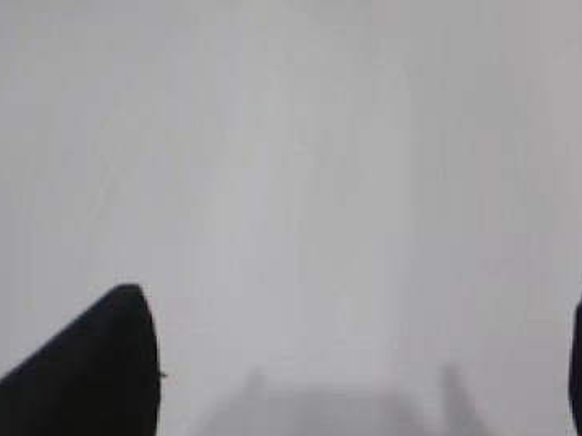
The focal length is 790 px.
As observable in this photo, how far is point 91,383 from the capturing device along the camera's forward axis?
0.097 m

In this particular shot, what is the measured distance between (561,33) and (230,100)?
161 millimetres

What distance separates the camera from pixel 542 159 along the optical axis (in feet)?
1.086

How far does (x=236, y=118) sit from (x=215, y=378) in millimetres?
119

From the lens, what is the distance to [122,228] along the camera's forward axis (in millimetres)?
331

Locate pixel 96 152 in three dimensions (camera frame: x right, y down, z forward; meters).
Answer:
(-0.083, -0.029, 0.353)

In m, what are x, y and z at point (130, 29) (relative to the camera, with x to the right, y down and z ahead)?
(-0.077, -0.091, 0.389)

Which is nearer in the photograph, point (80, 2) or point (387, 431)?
point (387, 431)

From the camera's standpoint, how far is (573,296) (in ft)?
0.977

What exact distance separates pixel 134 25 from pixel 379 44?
11.9cm

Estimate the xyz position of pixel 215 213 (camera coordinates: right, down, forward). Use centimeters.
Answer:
(-3.1, -0.2, 33.1)

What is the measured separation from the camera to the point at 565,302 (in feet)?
0.973

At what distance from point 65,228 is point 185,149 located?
58 millimetres

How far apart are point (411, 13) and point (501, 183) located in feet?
0.350

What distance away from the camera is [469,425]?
0.277 metres

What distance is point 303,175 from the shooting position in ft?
1.108

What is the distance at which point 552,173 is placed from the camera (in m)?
0.327

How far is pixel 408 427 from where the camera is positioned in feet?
0.914
